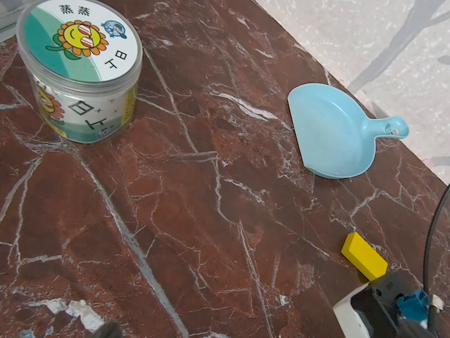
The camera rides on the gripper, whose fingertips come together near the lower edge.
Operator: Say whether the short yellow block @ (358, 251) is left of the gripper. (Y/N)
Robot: N.
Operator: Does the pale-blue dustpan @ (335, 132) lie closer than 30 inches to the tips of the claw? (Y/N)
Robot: Y.
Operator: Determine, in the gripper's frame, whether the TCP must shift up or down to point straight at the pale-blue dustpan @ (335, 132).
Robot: Down.
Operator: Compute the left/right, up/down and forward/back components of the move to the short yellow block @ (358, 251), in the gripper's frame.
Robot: Right 5.0 inches, then down 6.2 inches, then forward 8.7 inches.
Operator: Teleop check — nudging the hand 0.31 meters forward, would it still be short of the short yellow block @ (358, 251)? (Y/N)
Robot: N.
